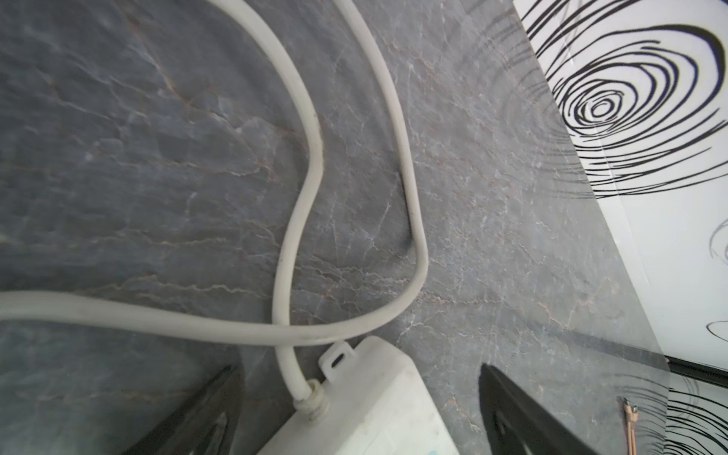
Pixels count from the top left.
Relative to the jaws, the side-to-side position of the white power strip at pixel (382, 418) is 0.9 centimetres right.
The TCP, moving up or down in the tool frame to center on the white power strip at pixel (382, 418), needs to go 1.4 centimetres down.
